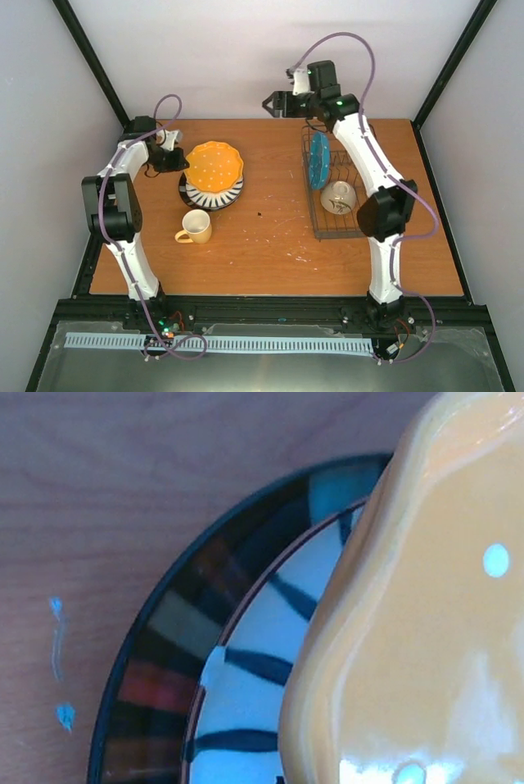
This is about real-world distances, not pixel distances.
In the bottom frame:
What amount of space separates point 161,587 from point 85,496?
0.151 feet

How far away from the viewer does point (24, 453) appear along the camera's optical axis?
0.17 metres

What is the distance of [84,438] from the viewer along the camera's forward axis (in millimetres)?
173

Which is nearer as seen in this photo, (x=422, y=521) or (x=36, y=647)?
(x=422, y=521)

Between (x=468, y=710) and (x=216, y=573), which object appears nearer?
(x=468, y=710)

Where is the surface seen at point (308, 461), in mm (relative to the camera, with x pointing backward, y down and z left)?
(-197, -47, -18)

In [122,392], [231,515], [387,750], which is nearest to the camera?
[387,750]

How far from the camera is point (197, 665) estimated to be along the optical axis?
156 mm

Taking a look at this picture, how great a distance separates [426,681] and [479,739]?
0.071 feet

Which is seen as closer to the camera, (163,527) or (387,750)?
(387,750)

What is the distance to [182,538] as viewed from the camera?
18.0 cm

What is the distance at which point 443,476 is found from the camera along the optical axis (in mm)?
116

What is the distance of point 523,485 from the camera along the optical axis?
12.2cm

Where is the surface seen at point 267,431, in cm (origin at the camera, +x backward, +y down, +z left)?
(-19.3, -5.6, -0.2)

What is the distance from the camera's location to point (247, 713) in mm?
158

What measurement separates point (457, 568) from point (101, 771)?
105 millimetres

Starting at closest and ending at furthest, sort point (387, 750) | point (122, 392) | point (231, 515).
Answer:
point (387, 750), point (231, 515), point (122, 392)

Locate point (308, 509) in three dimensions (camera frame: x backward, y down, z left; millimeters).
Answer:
(-168, -25, -15)

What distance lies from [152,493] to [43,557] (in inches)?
1.57

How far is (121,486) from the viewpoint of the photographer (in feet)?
0.57

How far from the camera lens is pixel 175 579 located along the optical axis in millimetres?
150

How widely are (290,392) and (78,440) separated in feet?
0.25

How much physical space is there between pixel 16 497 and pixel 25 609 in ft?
0.11
